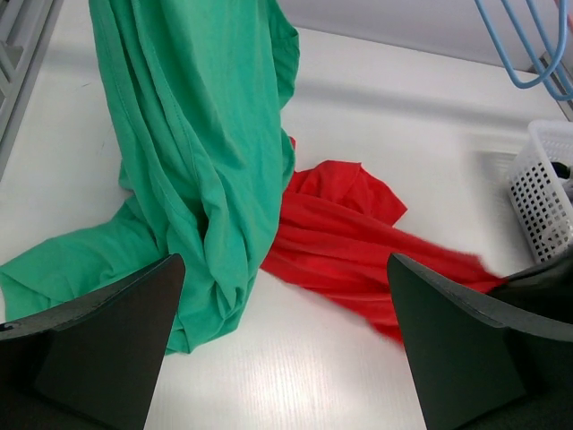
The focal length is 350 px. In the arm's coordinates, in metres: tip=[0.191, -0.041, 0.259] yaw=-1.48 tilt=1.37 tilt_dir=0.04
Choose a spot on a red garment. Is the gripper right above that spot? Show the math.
Red garment: at (337, 239)
Where the gripper would land: (230, 346)
Gap right in the picture: about 0.110 m
Gap up in the picture: about 0.116 m
Picture right, in the arm's axes = (cos(yaw), sin(yaw)) = (cos(-1.48), sin(-1.48)) = (0.091, -0.996)
Picture up, in the arm's axes = (-sin(yaw), cos(yaw)) = (0.996, 0.091)
Move = gap right * picture right + gap up * picture up = 0.110 * (0.091, -0.996) + 0.116 * (0.996, 0.091) = (0.126, -0.099) m
New position = tip + move = (0.191, -0.041) + (0.126, -0.099) = (0.317, -0.140) m
Distance to move = sqrt(0.126^2 + (-0.099)^2) = 0.160 m
Lined up (within 0.02 m)? 0.160 >= 0.02, so no
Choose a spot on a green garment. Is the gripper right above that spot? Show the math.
Green garment: at (198, 73)
Where the gripper would land: (230, 346)
Gap right in the picture: about -0.050 m
Gap up in the picture: about 0.130 m
Picture right, in the arm's axes = (cos(yaw), sin(yaw)) = (cos(-1.48), sin(-1.48)) = (0.091, -0.996)
Picture up, in the arm's axes = (-sin(yaw), cos(yaw)) = (0.996, 0.091)
Move = gap right * picture right + gap up * picture up = -0.050 * (0.091, -0.996) + 0.130 * (0.996, 0.091) = (0.125, 0.062) m
New position = tip + move = (0.191, -0.041) + (0.125, 0.062) = (0.316, 0.021) m
Distance to move = sqrt(0.125^2 + 0.062^2) = 0.140 m
Lined up (within 0.02 m)? 0.140 >= 0.02, so no
